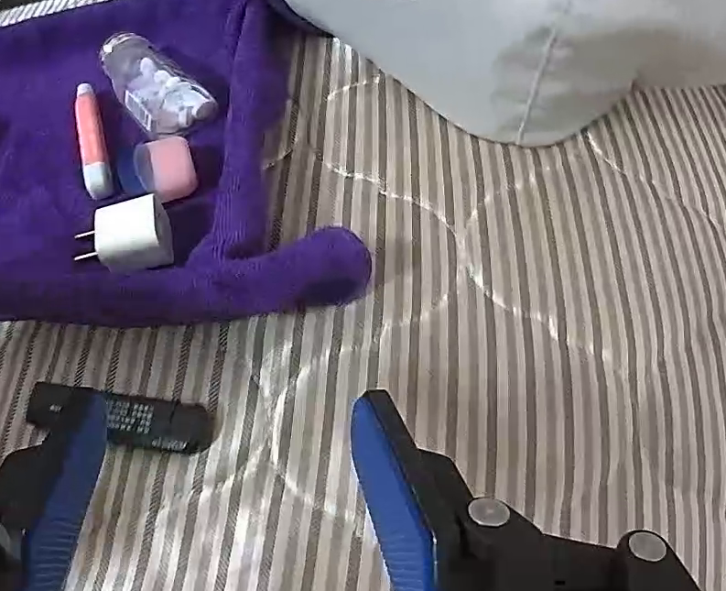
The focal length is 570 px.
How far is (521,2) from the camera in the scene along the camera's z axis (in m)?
0.191

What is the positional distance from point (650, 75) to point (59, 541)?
26.6cm

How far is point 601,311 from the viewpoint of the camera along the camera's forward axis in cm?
23.2

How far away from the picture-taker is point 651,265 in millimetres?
241

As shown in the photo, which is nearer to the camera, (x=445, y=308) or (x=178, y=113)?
(x=445, y=308)

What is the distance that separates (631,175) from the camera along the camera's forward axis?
0.871 ft

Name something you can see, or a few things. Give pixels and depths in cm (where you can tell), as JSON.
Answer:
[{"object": "smooth white charger", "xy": [135, 235], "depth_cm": 22.1}, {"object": "flat black stick", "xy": [125, 417], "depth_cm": 20.5}, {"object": "clear bottle", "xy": [158, 84]}, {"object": "pink tube", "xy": [91, 139], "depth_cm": 26.1}, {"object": "towel", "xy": [71, 276]}]

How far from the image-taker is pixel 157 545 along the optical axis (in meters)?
0.191

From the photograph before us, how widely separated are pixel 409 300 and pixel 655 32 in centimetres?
14.9

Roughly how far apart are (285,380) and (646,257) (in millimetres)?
174

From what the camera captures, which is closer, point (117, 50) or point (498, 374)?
point (498, 374)

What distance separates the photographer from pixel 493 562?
0.073 m

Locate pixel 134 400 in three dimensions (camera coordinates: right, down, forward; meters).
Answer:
(-0.089, 0.043, 0.208)

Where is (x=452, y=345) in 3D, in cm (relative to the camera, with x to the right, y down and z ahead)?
(3.7, 2.0, 22.7)

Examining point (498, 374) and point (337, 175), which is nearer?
point (498, 374)

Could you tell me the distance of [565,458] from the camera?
20.4 cm

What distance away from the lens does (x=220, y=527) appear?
0.195m

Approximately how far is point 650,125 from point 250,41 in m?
0.225
